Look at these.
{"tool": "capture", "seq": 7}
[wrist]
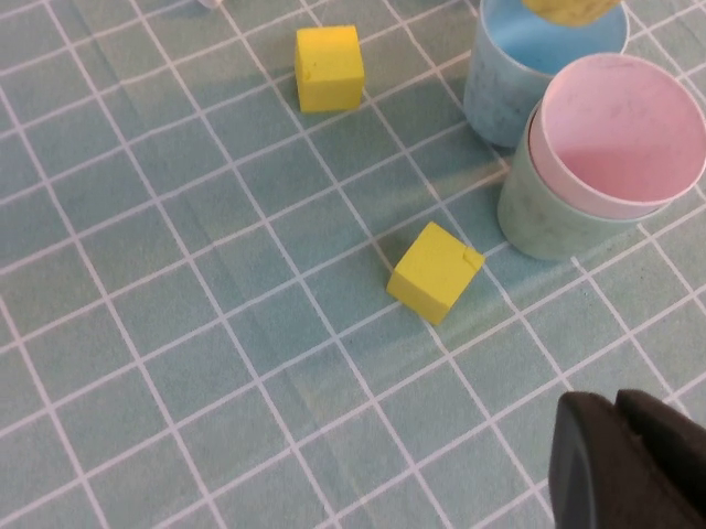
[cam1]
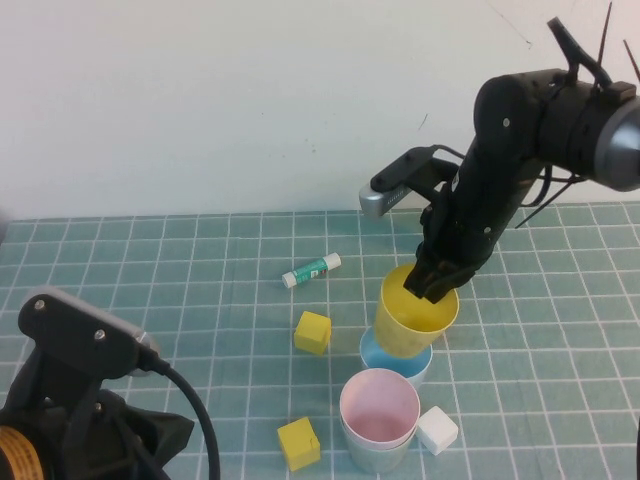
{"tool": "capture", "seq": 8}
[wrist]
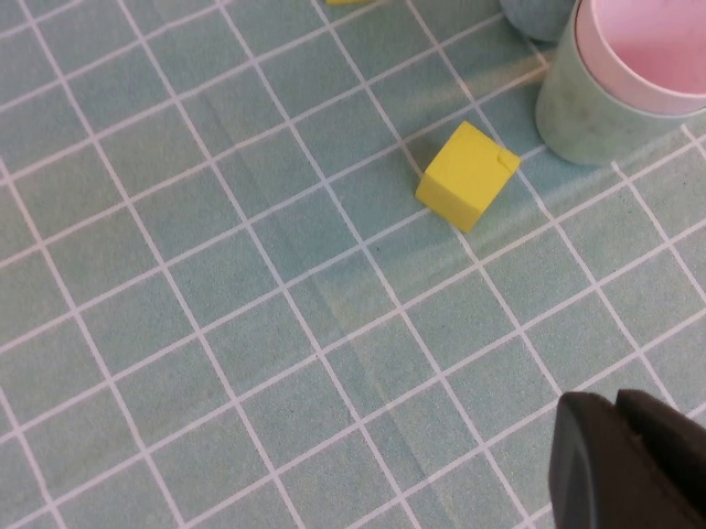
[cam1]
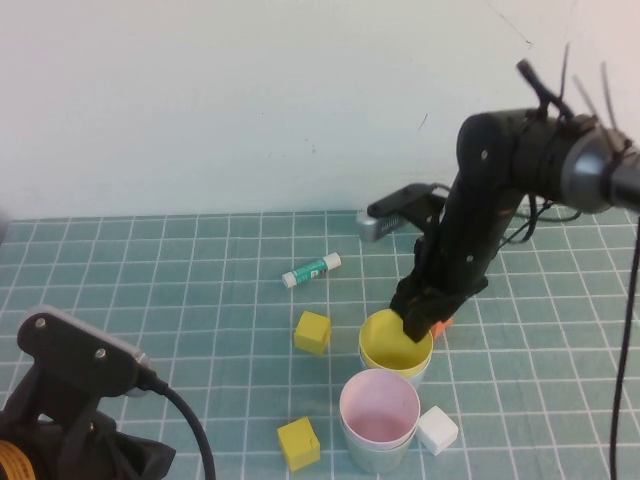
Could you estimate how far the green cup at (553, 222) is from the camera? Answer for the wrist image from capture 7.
32.5 centimetres from the camera.
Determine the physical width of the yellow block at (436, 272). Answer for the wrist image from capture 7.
Maybe 3.5 centimetres.
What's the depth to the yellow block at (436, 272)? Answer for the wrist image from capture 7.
Looks like 34.0 centimetres.
